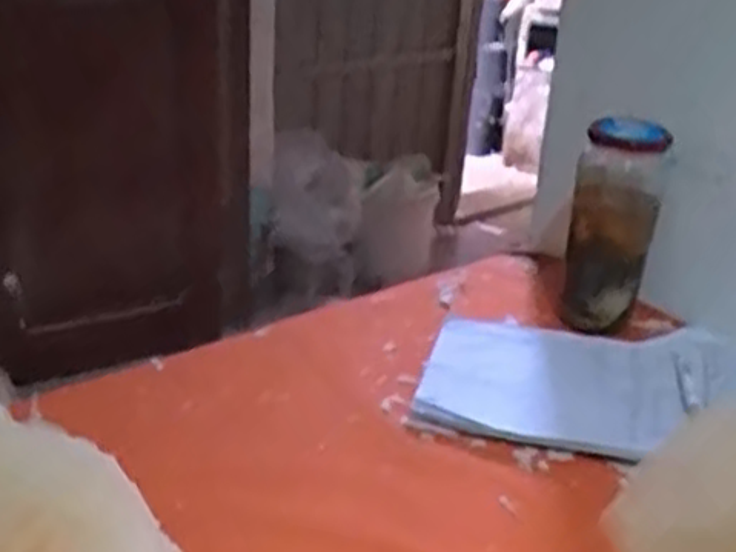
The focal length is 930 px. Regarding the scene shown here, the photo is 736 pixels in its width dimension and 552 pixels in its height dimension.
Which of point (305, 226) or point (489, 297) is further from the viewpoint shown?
point (305, 226)

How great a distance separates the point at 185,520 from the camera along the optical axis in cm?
64.8

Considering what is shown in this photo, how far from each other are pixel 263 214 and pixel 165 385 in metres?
1.129

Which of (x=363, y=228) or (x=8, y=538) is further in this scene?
(x=363, y=228)

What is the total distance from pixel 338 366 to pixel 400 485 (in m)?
0.155

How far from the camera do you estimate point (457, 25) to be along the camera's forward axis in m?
2.308

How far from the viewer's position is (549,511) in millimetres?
685

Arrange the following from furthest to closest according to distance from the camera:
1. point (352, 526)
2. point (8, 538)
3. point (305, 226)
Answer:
point (305, 226) > point (352, 526) > point (8, 538)

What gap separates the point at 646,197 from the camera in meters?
0.880

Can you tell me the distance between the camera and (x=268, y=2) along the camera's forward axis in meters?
1.874

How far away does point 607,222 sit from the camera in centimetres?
89.2

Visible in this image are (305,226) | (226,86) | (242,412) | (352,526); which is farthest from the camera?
(305,226)

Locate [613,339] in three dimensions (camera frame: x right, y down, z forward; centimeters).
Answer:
(23.7, 6.1, 89.8)

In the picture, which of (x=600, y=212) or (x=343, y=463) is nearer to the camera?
(x=343, y=463)

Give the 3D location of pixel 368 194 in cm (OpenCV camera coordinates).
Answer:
(0.0, -18.3, 208.0)

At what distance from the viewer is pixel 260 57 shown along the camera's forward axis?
1879mm

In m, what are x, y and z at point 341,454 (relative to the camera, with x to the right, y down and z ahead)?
(-0.021, 0.140, 0.726)

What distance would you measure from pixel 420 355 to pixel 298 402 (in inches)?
5.54

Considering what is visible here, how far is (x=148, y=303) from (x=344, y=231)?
46.9 centimetres

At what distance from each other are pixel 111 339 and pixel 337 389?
1181 millimetres

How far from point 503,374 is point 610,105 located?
12.95 inches

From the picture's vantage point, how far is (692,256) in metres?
0.924

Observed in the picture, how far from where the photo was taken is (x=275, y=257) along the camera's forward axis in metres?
1.997
